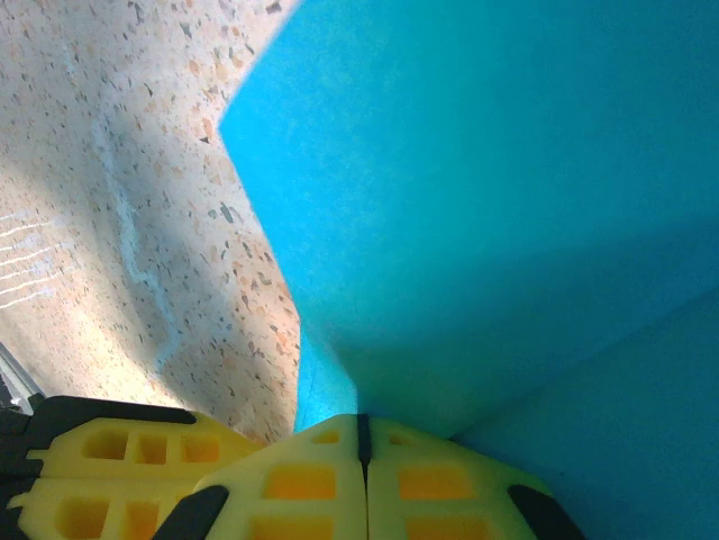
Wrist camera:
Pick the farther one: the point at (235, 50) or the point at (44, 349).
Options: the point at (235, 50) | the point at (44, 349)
the point at (44, 349)
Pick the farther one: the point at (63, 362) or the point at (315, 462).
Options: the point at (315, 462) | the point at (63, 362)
the point at (63, 362)
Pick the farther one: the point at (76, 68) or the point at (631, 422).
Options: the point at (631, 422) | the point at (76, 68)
the point at (76, 68)
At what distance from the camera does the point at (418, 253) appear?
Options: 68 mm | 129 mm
68 mm
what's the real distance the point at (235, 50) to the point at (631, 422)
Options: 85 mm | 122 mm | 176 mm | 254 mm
85 mm
